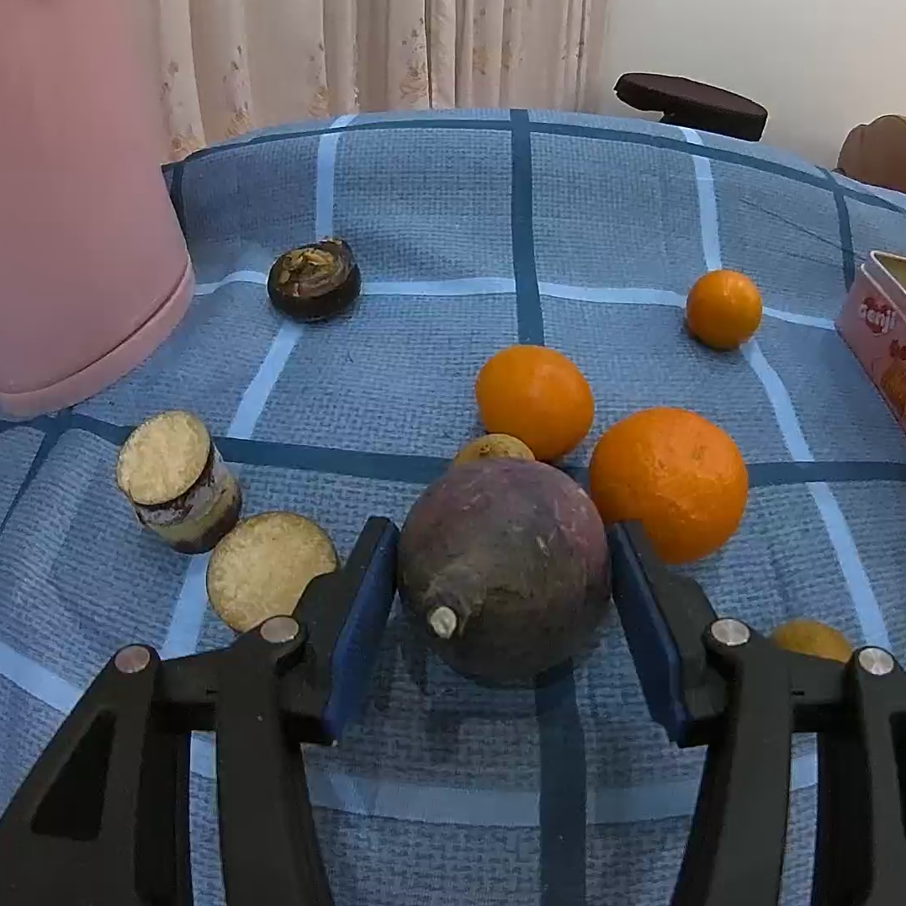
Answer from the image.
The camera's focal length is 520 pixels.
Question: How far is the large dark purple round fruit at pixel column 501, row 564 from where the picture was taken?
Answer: 9.3 cm from the camera.

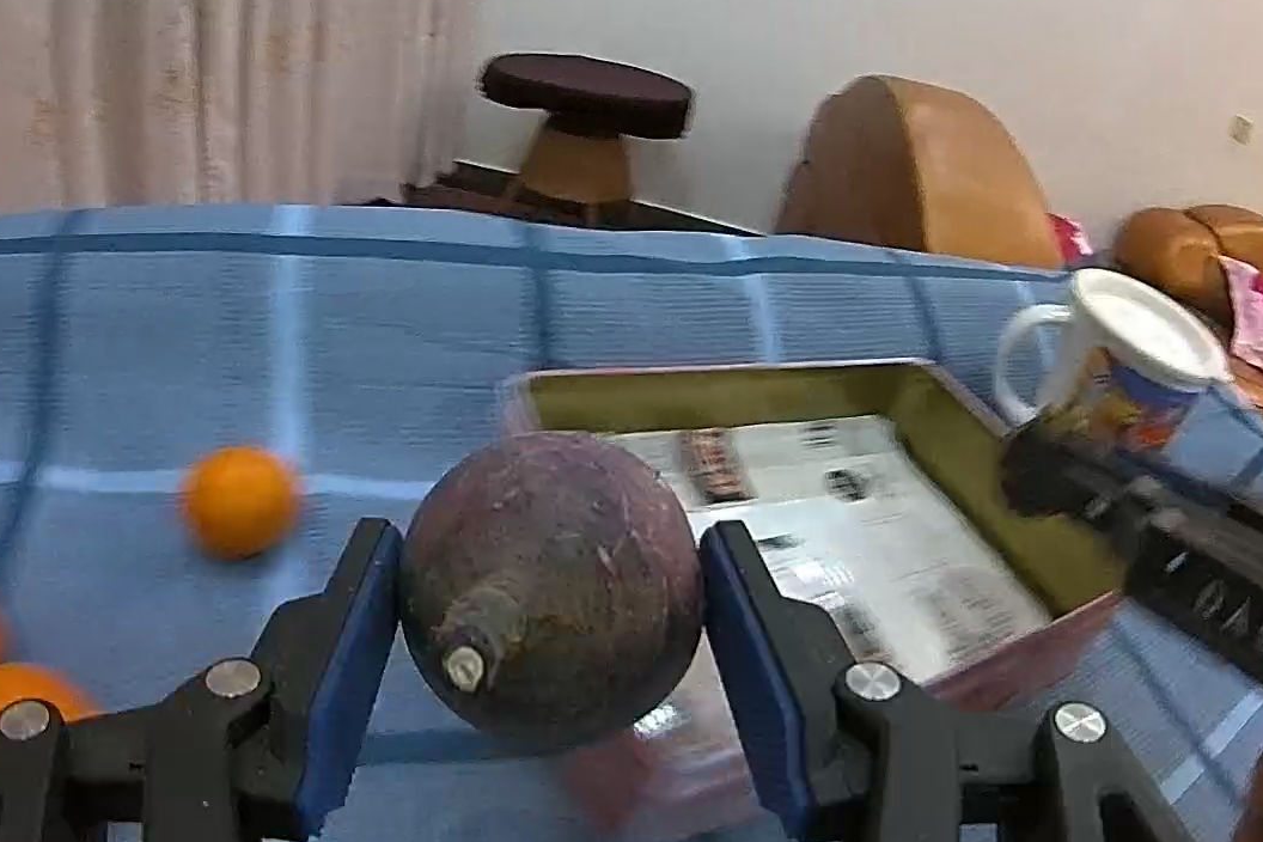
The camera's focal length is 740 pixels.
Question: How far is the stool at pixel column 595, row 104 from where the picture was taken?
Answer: 190.2 cm from the camera.

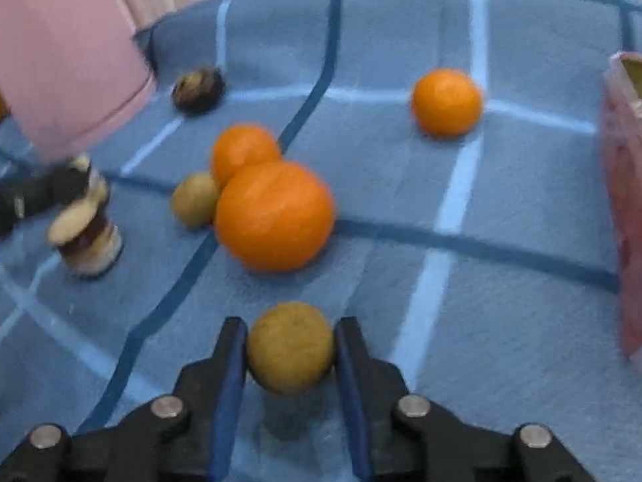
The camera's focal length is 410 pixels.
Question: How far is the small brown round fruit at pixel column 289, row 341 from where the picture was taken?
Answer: 10.8 cm from the camera.

